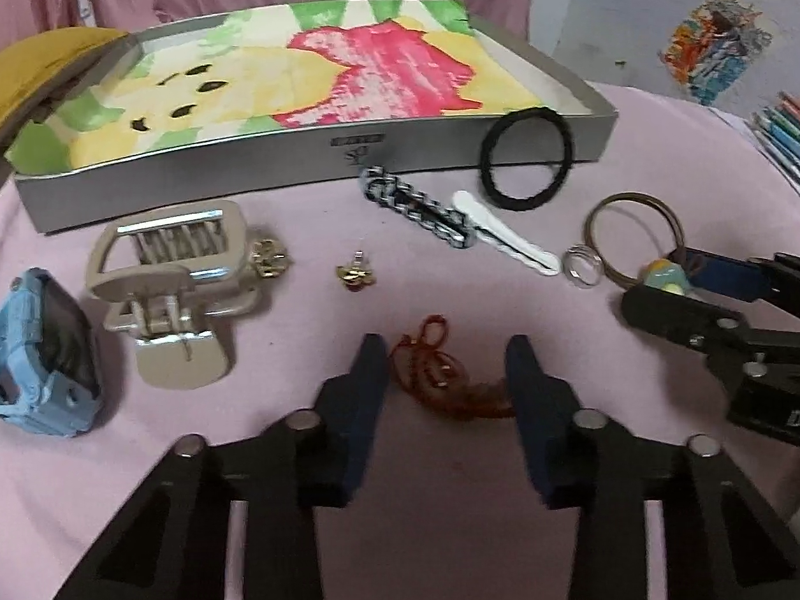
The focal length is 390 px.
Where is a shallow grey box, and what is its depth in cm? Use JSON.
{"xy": [223, 167], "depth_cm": 14.4}
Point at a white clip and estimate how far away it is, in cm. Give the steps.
Pixel: (492, 230)
Edges: (452, 199), (555, 275)
Apparent size = √((555 − 452)² + (275 − 199)²) = 128 px
Physical size ≈ 5.6 cm
Distance from the camera = focal length × physical size ÷ apparent size = 390 × 5.6 ÷ 128 = 17.1 cm
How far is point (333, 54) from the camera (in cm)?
29.3
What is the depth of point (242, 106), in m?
0.212
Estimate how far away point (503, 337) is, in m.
0.142
